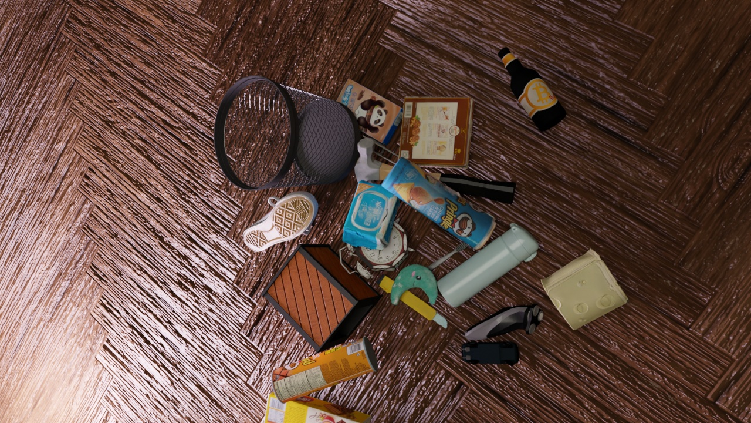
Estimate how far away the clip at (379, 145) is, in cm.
116.6
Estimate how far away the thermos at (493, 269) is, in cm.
106.0
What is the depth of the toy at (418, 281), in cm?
111.2
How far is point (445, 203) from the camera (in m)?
1.017
